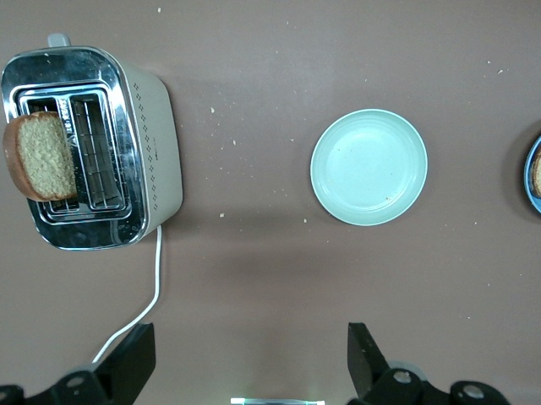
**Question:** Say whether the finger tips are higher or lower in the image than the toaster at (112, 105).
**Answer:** lower

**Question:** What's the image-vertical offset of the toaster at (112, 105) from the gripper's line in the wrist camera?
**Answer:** up by 16.1 cm

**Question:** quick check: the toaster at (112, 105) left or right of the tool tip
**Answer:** left

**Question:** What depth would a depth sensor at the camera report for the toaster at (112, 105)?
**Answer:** 38.3 cm

